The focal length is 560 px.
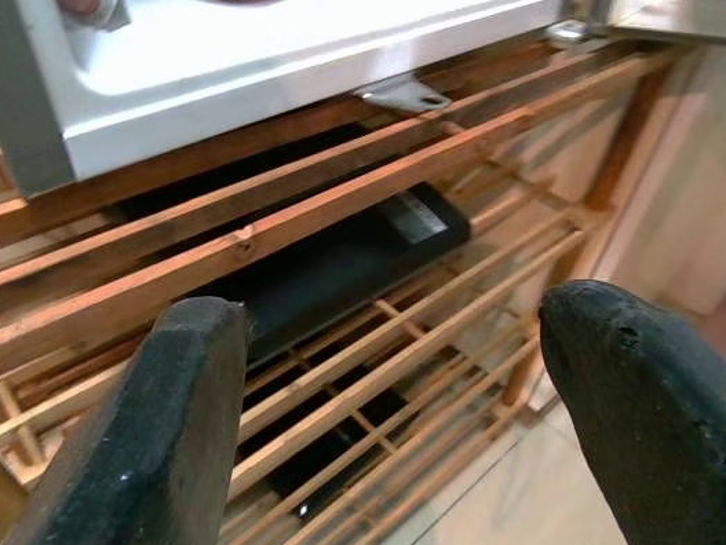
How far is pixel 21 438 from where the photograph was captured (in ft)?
1.140

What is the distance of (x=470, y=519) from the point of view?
2.697 feet

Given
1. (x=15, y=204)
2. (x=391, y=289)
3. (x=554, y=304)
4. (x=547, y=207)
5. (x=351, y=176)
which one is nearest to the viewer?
(x=554, y=304)

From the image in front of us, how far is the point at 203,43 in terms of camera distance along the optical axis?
0.941 feet

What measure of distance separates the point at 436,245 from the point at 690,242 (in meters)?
0.606

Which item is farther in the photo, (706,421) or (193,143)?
(193,143)

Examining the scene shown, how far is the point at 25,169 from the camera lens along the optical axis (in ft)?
0.750

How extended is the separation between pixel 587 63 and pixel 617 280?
0.376 metres

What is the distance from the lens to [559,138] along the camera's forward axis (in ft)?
1.948

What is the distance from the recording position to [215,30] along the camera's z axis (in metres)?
0.299

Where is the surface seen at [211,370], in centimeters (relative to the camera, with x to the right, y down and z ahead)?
(-2.0, 1.3, 7.3)

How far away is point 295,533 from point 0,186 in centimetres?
52.0

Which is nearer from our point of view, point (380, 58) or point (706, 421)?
point (706, 421)

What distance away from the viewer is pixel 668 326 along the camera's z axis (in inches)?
2.92

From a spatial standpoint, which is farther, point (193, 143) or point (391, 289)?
point (391, 289)

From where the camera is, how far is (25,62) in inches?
8.12

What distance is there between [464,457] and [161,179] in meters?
0.726

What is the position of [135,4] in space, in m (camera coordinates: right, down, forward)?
(-0.128, -0.151, 0.308)

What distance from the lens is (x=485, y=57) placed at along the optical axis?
404mm

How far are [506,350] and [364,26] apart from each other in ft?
1.791

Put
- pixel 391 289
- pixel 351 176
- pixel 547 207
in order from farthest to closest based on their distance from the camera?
pixel 547 207
pixel 391 289
pixel 351 176

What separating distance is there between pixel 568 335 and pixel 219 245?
6.93 inches

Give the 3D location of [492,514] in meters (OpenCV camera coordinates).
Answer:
(0.192, 0.359, 0.829)
